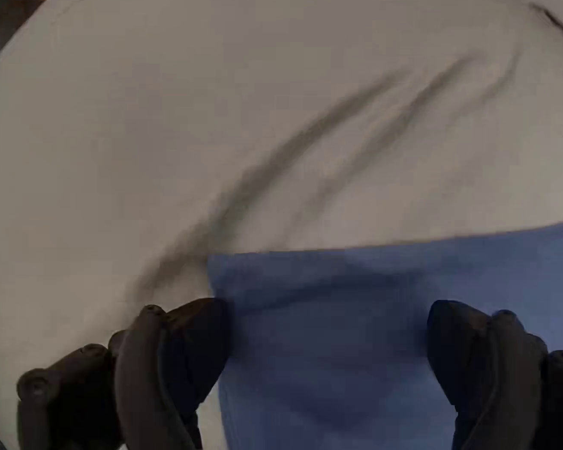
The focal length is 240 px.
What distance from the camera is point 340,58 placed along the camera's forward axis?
0.118 metres

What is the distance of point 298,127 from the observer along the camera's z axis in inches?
4.20

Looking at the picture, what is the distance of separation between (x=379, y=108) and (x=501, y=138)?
0.288 feet

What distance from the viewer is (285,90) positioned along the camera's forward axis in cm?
11.3

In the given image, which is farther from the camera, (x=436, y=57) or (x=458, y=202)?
(x=436, y=57)

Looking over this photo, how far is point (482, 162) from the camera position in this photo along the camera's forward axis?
0.099 m

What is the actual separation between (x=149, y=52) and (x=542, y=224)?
0.281 m

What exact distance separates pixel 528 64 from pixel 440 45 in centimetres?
14.9

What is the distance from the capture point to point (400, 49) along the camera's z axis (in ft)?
0.395

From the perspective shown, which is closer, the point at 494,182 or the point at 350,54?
the point at 494,182

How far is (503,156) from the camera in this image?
0.325ft

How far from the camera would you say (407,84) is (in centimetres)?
11.2

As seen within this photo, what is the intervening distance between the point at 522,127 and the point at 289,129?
168mm

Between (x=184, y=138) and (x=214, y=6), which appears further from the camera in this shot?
(x=214, y=6)

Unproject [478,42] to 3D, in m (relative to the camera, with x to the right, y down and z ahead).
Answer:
(0.176, -0.169, 0.128)

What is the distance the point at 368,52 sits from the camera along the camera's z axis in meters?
0.119

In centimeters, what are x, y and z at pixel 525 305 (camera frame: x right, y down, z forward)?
(12.8, 5.1, 8.2)

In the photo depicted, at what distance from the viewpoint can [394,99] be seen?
0.359 feet

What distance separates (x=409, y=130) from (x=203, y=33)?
15.0 centimetres

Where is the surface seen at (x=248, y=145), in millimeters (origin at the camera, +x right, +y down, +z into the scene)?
(-16, -35, 105)

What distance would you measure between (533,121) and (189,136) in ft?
0.791
